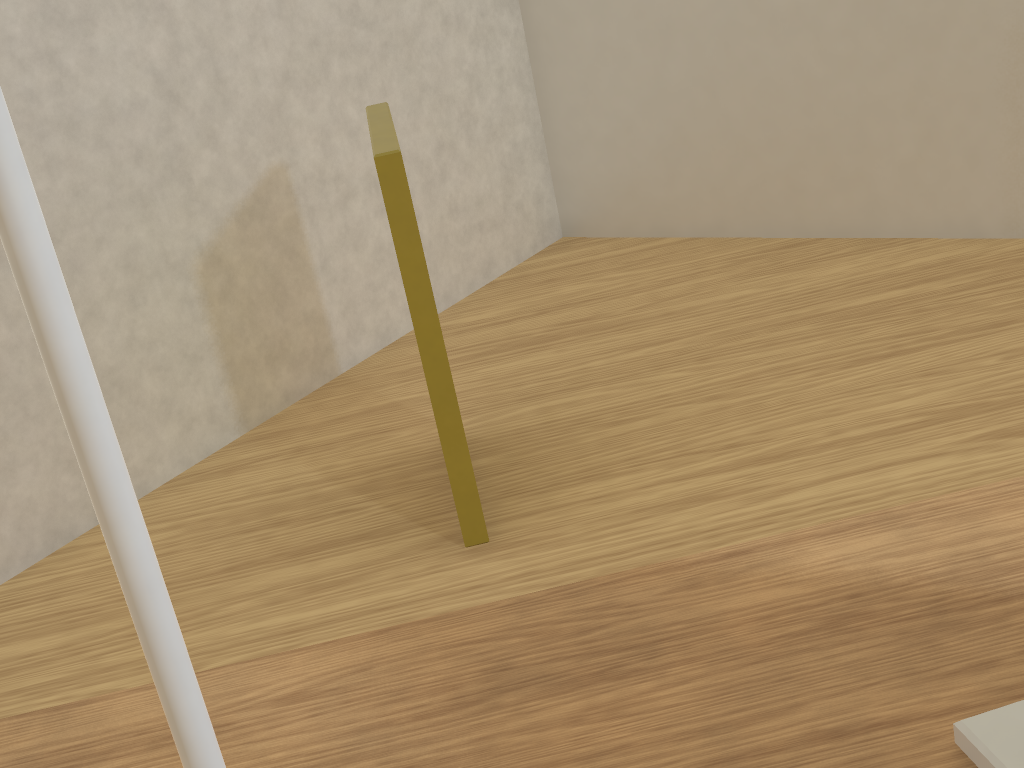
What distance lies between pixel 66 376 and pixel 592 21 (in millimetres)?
3896

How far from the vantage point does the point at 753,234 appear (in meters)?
3.998

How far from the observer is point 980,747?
45.5cm

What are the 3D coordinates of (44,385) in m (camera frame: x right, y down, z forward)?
(-0.986, 0.003, 2.871)

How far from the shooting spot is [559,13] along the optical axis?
4.062 metres

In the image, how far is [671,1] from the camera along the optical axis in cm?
383.9

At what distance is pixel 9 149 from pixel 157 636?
0.358 feet

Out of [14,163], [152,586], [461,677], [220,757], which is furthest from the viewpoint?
[461,677]

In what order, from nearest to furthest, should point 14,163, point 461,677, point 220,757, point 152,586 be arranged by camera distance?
point 14,163, point 152,586, point 220,757, point 461,677

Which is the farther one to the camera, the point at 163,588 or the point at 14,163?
the point at 163,588

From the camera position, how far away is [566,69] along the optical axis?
412.9 cm

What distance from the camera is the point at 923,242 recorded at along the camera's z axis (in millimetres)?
3672

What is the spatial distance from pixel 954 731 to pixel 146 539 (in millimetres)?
304

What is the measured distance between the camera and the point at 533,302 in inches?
151.32

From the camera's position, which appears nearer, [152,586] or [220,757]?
[152,586]

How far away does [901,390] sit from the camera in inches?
111.87

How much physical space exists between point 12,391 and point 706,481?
1429mm

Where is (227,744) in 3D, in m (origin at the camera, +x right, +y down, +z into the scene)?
(-0.117, 0.148, 0.561)

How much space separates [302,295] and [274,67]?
568 millimetres

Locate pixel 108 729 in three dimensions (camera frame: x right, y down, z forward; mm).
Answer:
(-174, 149, 589)

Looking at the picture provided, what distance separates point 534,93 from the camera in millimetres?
4222

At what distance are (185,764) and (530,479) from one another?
97.81 inches
